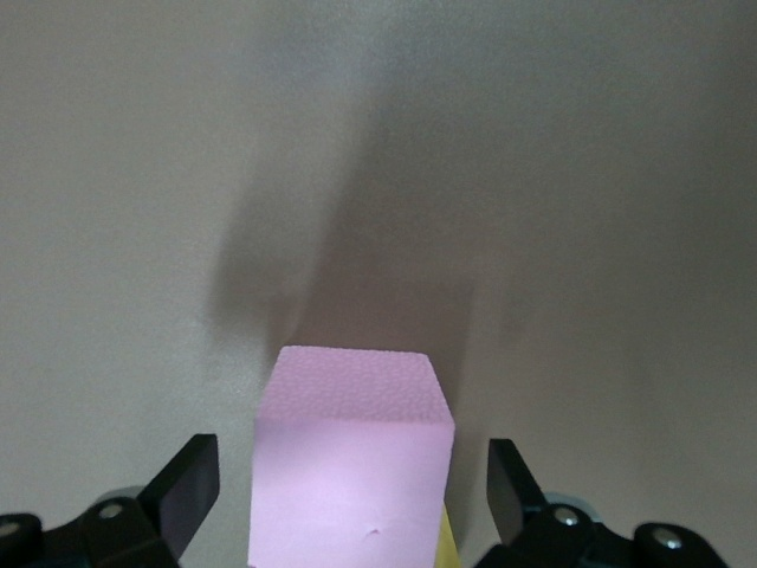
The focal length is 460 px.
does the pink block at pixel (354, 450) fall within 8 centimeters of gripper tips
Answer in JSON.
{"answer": true}
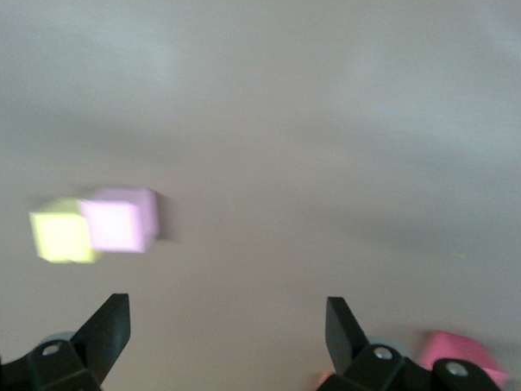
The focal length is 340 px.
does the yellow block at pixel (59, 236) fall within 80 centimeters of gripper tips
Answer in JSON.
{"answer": true}
